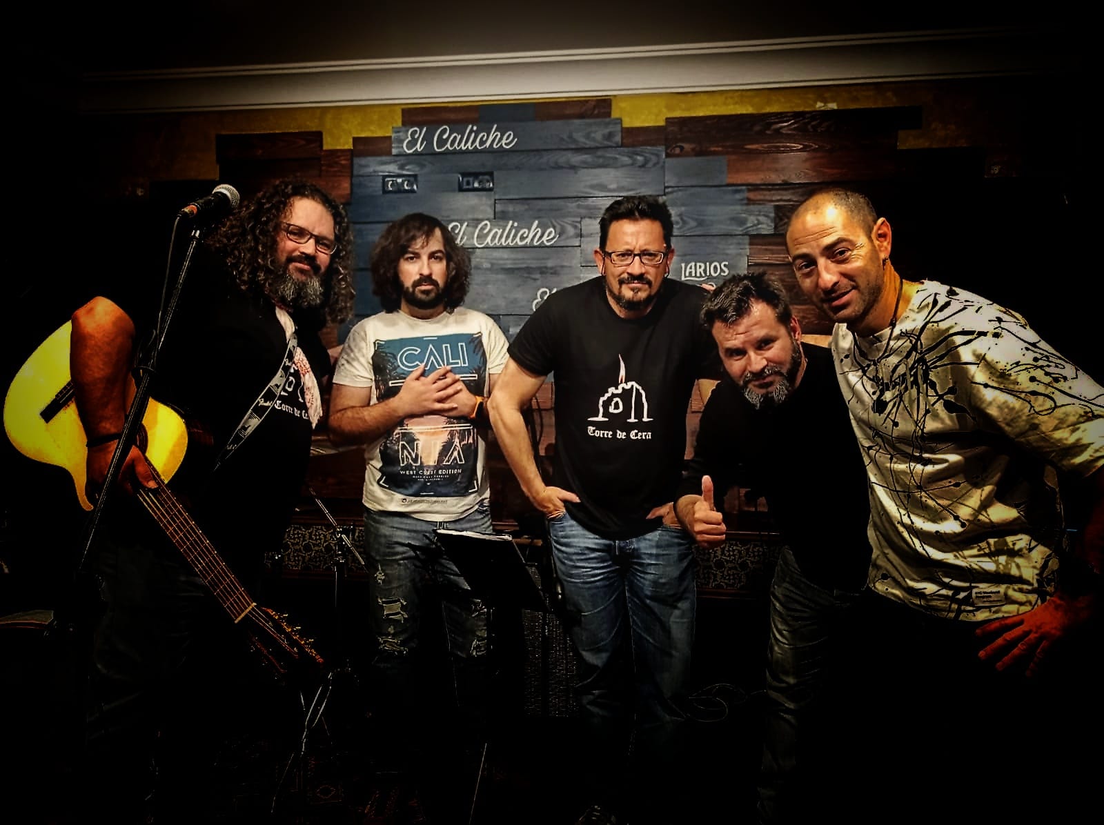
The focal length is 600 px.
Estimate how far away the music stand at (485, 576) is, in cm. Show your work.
Edge pixels: (437, 529), (549, 610)
True size parallel to the image plane ~ 45.1 cm
Size in pixels = sqrt((549 - 437)**2 + (610 - 529)**2) = 138 px
Distance = focal length * true size / size in pixels = 600 * 45.1 / 138 = 196.1 cm
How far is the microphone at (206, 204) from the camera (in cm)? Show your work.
Edge pixels: (188, 217), (234, 187)
True size parallel to the image plane ~ 17.5 cm
Size in pixels = sqrt((234 - 188)**2 + (217 - 187)**2) = 55 px
Distance = focal length * true size / size in pixels = 600 * 17.5 / 55 = 190.9 cm
